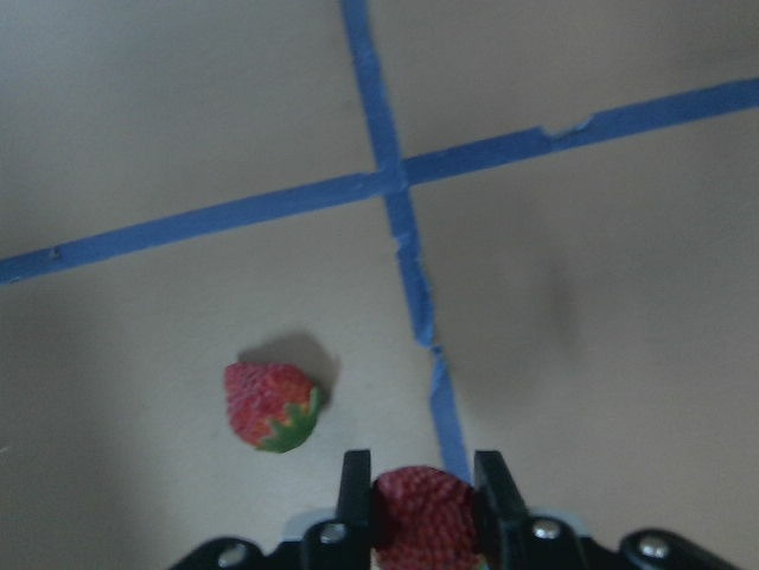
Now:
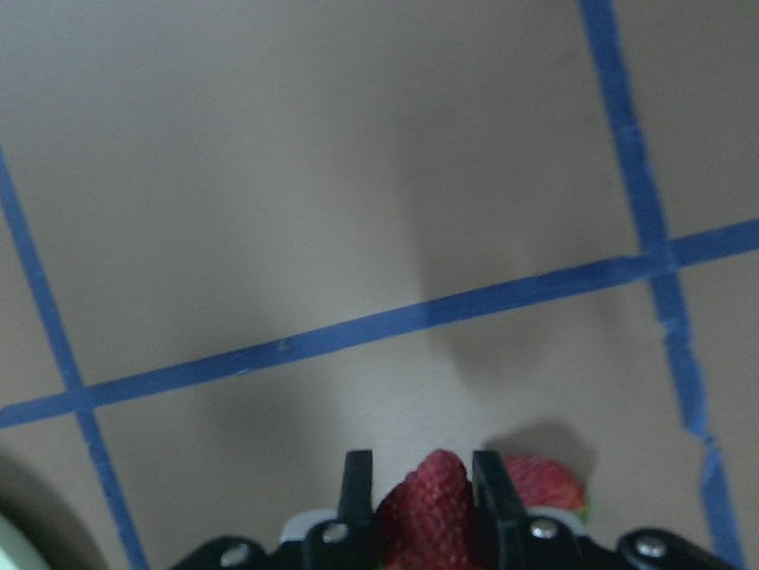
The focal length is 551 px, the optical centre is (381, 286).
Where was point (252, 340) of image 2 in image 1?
[24, 246]
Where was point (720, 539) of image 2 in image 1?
[448, 449]
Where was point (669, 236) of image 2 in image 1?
[401, 155]
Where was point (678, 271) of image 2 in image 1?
[409, 188]
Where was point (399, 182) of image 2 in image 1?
[163, 94]
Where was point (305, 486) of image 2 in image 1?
[73, 395]
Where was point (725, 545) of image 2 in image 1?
[452, 453]
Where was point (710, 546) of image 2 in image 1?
[440, 455]
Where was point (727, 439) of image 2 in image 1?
[453, 350]
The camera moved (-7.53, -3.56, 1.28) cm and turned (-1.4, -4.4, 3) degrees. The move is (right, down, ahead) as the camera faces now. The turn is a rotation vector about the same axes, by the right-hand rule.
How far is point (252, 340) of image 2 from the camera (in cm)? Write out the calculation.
Same point in image 1: (24, 246)
Lens distortion: small
With the camera's turn undone = (24, 246) rotated by (1.4, 4.4, -3) degrees = (79, 251)
Disparity in x = 79 - 252 = -173 px
Pixels from centre = 79 - 381 = -302 px
Depth = (focal length * move right - pixels from centre * move ahead) / disparity = (551 * (-7.53) - (-302) * 1.28) / (-173) = (-4149.03 - (-386.56)) / (-173) = -3762.47 / (-173) = 21.7 cm
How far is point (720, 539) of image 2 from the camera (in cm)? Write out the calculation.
Same point in image 1: (448, 449)
Lens distortion: small
With the camera's turn undone = (448, 449) rotated by (1.4, 4.4, -3) degrees = (499, 432)
Disparity in x = 499 - 720 = -221 px
Pixels from centre = 499 - 381 = 118 px
Depth = (focal length * move right - pixels from centre * move ahead) / disparity = (551 * (-7.53) - 118 * 1.28) / (-221) = (-4149.03 - 151.04) / (-221) = -4300.07 / (-221) = 19.5 cm
